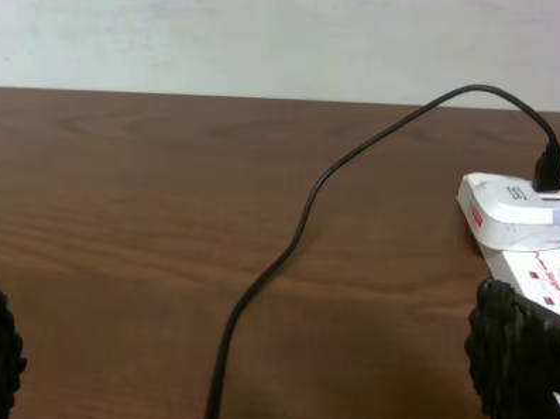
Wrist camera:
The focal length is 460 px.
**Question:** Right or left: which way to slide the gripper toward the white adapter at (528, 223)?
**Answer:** right

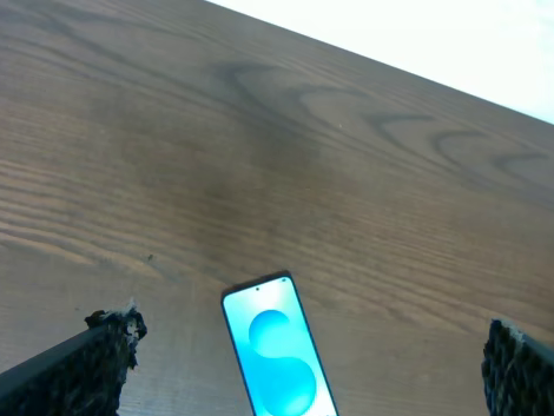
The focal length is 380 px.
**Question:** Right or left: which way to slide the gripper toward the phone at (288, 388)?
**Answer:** left

